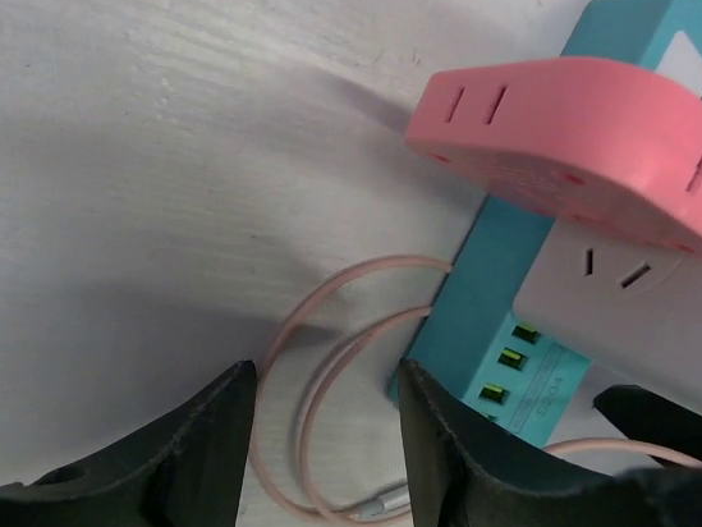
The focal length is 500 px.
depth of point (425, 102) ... 4.3 inches
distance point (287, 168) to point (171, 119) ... 1.2 inches
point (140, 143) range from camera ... 4.7 inches
